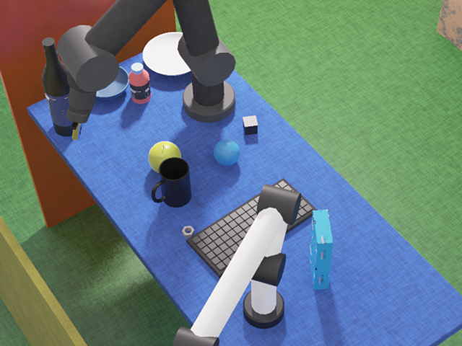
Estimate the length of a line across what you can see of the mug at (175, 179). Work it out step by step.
Actual size: about 12.5 cm
Edge pixels: (168, 206), (181, 157)
Size in pixels = sqrt((181 - 168)^2 + (206 - 157)^2) = 51 px
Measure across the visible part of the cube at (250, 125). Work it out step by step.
Actual size: about 4.7 cm
Edge pixels: (249, 116), (251, 134)
Size in pixels = sqrt((251 - 249)^2 + (134 - 116)^2) = 18 px
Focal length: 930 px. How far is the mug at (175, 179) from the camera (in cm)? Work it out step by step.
Distance = focal length * actual size / size in pixels = 930 * 12.5 / 51 = 227.9 cm
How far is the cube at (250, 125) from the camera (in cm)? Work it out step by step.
Distance = focal length * actual size / size in pixels = 930 * 4.7 / 18 = 242.8 cm
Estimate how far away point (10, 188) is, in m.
3.202
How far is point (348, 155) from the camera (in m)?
3.257
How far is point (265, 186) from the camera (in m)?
1.921
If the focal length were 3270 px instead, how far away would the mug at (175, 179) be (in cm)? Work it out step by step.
Distance = focal length * actual size / size in pixels = 3270 * 12.5 / 51 = 801.5 cm
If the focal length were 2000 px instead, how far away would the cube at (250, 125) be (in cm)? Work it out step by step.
Distance = focal length * actual size / size in pixels = 2000 * 4.7 / 18 = 522.2 cm
